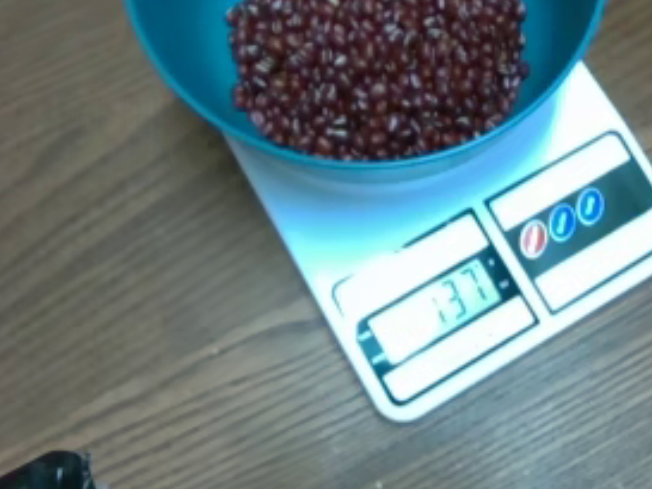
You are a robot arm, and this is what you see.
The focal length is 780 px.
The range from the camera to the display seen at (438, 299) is 316 mm.
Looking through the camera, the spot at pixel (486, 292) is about 314 mm away.
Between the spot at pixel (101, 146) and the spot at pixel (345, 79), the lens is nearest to the spot at pixel (345, 79).
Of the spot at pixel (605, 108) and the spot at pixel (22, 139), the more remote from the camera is the spot at pixel (22, 139).
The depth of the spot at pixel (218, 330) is 342 mm.
